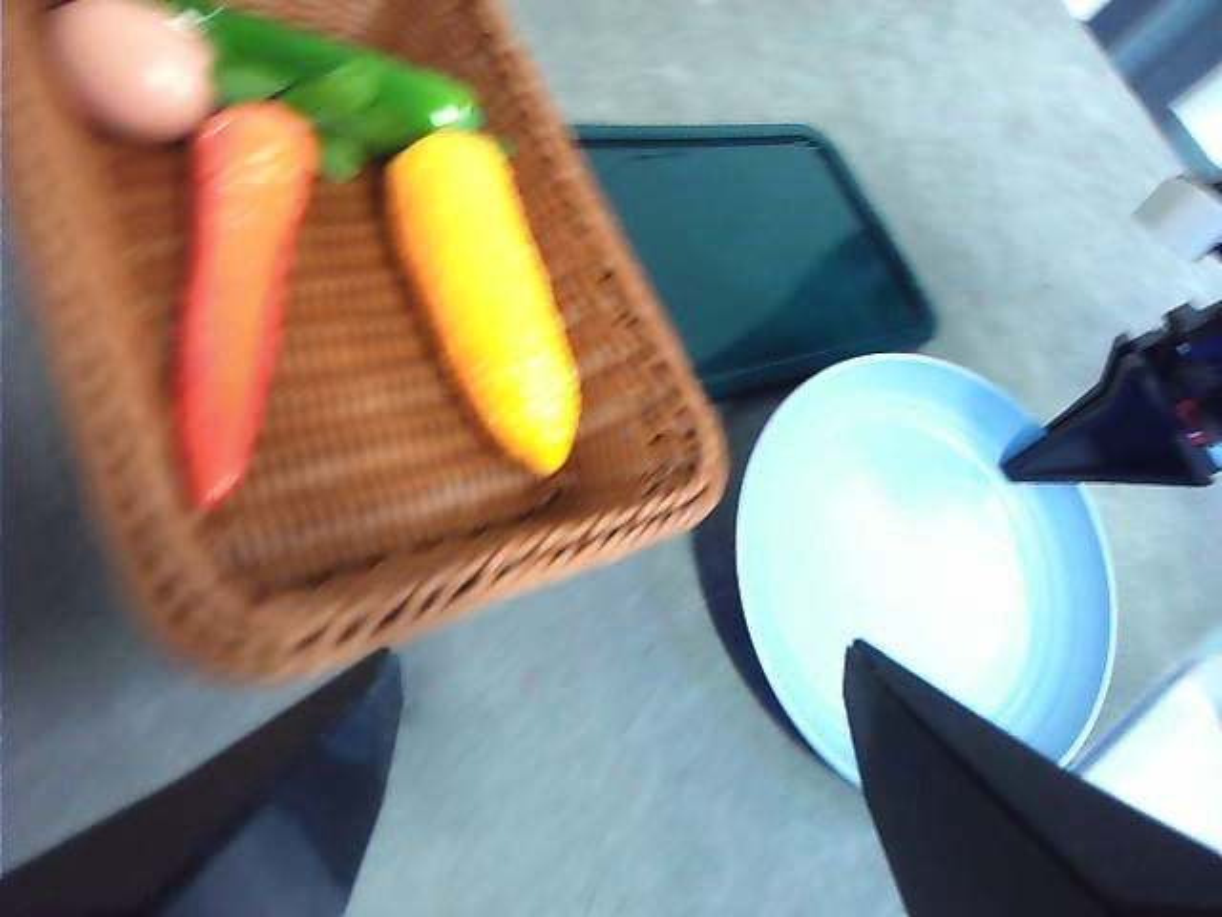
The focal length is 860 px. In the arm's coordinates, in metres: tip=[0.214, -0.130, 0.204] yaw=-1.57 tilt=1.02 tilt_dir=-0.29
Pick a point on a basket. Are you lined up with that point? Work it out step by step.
Basket: pixel (650, 409)
Where the gripper would land if lowered straight down: (366, 877)
Offset right in the image: about 0.069 m
Offset up in the image: about 0.158 m
Image right, in the arm's axes = (cos(yaw), sin(yaw)) = (cos(-1.57), sin(-1.57)) = (0.001, -1.000)
Image up, in the arm's axes = (-sin(yaw), cos(yaw)) = (1.000, 0.001)
Move = offset right * image right + offset up * image up = 0.069 * (0.001, -1.000) + 0.158 * (1.000, 0.001) = (0.158, -0.069) m
Target = tip + move = (0.214, -0.130) + (0.158, -0.069) = (0.372, -0.199) m
Distance to move = sqrt(0.158^2 + (-0.069)^2) = 0.172 m
Lined up (within 0.02 m)? 0.172 >= 0.02, so no
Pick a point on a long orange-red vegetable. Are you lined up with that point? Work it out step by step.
Long orange-red vegetable: pixel (233, 285)
Where the gripper would land if lowered straight down: (366, 877)
Offset right in the image: about -0.082 m
Offset up in the image: about 0.163 m
Image right, in the arm's axes = (cos(yaw), sin(yaw)) = (cos(-1.57), sin(-1.57)) = (0.001, -1.000)
Image up, in the arm's axes = (-sin(yaw), cos(yaw)) = (1.000, 0.001)
Move = offset right * image right + offset up * image up = -0.082 * (0.001, -1.000) + 0.163 * (1.000, 0.001) = (0.163, 0.082) m
Target = tip + move = (0.214, -0.130) + (0.163, 0.082) = (0.377, -0.048) m
Distance to move = sqrt(0.163^2 + 0.082^2) = 0.182 m
Lined up (within 0.02 m)? 0.182 >= 0.02, so no
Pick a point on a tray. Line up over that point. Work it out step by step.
Tray: pixel (755, 237)
Where the gripper would land if lowered straight down: (366, 877)
Offset right in the image: about 0.159 m
Offset up in the image: about 0.340 m
Image right, in the arm's axes = (cos(yaw), sin(yaw)) = (cos(-1.57), sin(-1.57)) = (0.001, -1.000)
Image up, in the arm's axes = (-sin(yaw), cos(yaw)) = (1.000, 0.001)
Move = offset right * image right + offset up * image up = 0.159 * (0.001, -1.000) + 0.340 * (1.000, 0.001) = (0.340, -0.159) m
Target = tip + move = (0.214, -0.130) + (0.340, -0.159) = (0.554, -0.289) m
Distance to move = sqrt(0.340^2 + (-0.159)^2) = 0.375 m
Already lined up (within 0.02 m)? 0.375 >= 0.02, so no
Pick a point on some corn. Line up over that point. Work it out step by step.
Corn: pixel (485, 298)
Where the gripper would land if lowered straight down: (366, 877)
Offset right in the image: about -0.001 m
Offset up in the image: about 0.185 m
Image right, in the arm's axes = (cos(yaw), sin(yaw)) = (cos(-1.57), sin(-1.57)) = (0.001, -1.000)
Image up, in the arm's axes = (-sin(yaw), cos(yaw)) = (1.000, 0.001)
Move = offset right * image right + offset up * image up = -0.001 * (0.001, -1.000) + 0.185 * (1.000, 0.001) = (0.185, 0.001) m
Target = tip + move = (0.214, -0.130) + (0.185, 0.001) = (0.399, -0.129) m
Distance to move = sqrt(0.185^2 + 0.001^2) = 0.185 m
Already lined up (within 0.02 m)? 0.185 >= 0.02, so no
